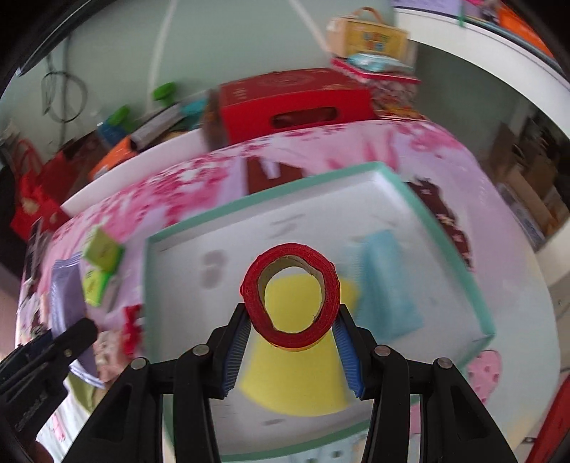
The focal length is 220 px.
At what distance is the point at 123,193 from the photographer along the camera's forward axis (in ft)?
1.04

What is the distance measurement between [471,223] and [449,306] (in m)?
0.12

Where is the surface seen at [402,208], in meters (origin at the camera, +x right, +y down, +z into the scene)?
(0.131, -0.050, 0.227)

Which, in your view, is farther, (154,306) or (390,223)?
(390,223)

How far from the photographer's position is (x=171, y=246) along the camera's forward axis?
0.24m

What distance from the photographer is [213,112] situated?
436 mm

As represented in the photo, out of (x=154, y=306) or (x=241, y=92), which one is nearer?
(x=154, y=306)

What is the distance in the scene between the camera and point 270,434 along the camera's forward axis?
0.13m

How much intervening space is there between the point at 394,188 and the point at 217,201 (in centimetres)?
22.1

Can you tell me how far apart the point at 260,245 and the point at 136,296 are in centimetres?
16.3

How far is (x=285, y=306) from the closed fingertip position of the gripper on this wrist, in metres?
0.02

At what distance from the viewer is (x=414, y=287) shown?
18.3cm

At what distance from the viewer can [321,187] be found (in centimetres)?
24.3

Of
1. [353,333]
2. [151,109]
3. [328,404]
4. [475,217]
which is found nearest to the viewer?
[353,333]

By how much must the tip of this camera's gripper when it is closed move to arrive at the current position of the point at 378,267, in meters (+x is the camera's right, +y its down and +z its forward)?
(0.069, -0.024, 0.034)

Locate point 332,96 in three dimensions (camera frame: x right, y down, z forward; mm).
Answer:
(92, -328, 374)

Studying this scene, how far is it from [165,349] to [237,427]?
3.95 inches

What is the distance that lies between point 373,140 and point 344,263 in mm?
232

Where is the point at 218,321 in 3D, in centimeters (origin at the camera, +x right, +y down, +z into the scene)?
(-6.6, 6.5, 18.9)

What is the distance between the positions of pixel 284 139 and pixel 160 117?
28.8 cm

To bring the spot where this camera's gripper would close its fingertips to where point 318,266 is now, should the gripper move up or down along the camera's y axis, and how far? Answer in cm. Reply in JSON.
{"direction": "up", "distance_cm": 2.8}

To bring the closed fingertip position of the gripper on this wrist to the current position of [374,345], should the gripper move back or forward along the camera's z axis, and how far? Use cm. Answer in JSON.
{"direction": "back", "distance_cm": 4.9}

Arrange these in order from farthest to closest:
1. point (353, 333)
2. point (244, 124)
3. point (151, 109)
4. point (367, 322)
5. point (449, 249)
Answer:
1. point (151, 109)
2. point (244, 124)
3. point (449, 249)
4. point (367, 322)
5. point (353, 333)

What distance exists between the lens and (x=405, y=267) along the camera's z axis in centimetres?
19.5

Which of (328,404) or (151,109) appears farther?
(151,109)

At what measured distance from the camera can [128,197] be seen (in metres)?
0.31

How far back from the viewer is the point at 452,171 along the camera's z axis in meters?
0.26
